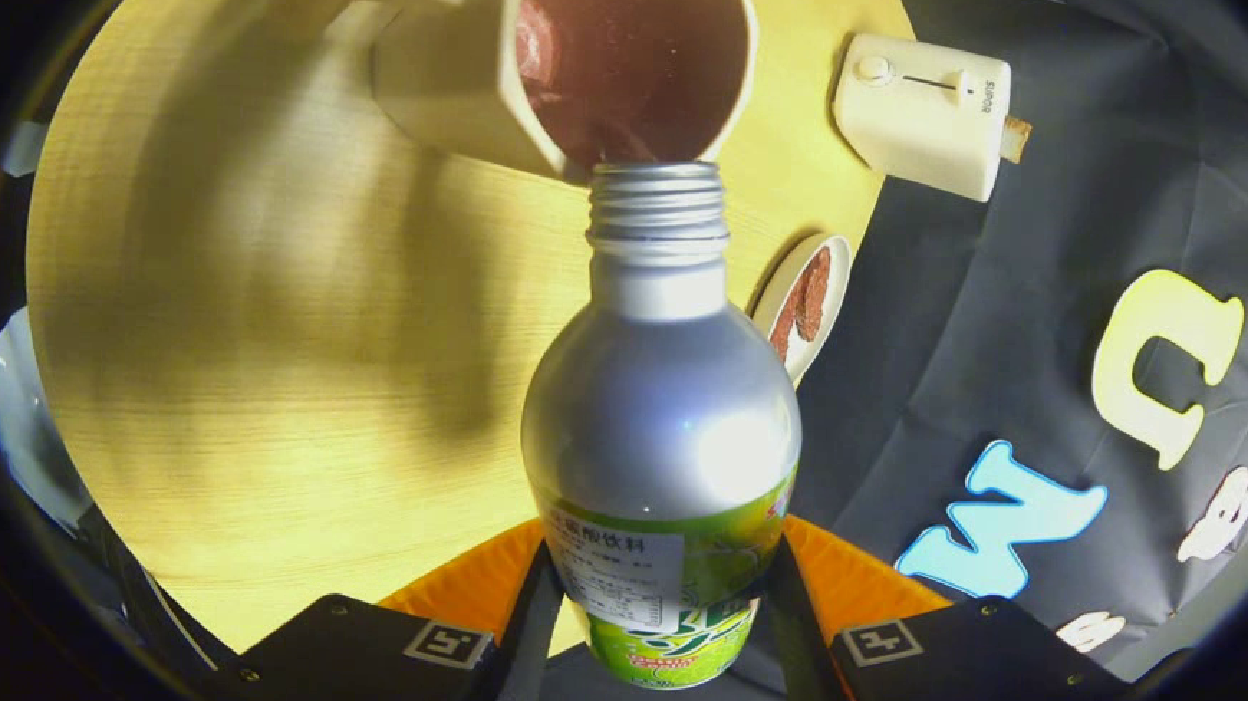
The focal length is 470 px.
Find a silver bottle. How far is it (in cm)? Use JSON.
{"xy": [662, 412], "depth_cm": 8.2}
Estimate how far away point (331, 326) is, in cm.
16.3
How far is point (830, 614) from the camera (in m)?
0.08
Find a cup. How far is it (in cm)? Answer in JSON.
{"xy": [579, 65], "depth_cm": 15.9}
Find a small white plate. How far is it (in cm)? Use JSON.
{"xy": [790, 269], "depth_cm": 42.1}
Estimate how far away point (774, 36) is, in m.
0.29
